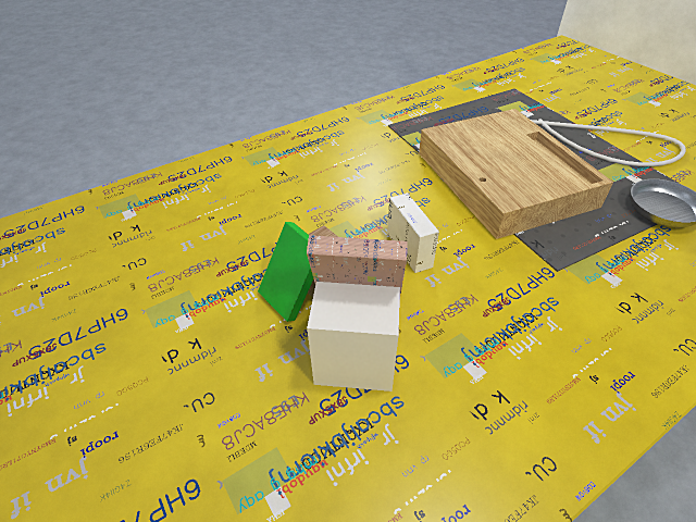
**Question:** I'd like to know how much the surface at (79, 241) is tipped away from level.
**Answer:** 0 deg.

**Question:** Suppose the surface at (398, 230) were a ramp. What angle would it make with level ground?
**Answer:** 90 deg.

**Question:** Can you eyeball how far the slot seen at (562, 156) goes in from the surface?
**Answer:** 1.4 cm.

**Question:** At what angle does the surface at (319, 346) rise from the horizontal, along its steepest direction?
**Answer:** 90 deg.

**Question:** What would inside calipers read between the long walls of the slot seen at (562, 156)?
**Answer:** 2.3 cm.

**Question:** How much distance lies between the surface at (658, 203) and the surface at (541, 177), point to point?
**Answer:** 17.0 cm.

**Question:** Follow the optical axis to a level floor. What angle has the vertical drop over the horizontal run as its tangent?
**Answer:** 46 deg.

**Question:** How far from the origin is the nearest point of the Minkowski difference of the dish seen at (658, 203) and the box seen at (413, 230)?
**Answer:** 28.9 cm.

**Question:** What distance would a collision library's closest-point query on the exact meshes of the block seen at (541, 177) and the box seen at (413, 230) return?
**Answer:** 9.7 cm.

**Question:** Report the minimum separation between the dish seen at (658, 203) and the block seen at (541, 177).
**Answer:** 3.3 cm.

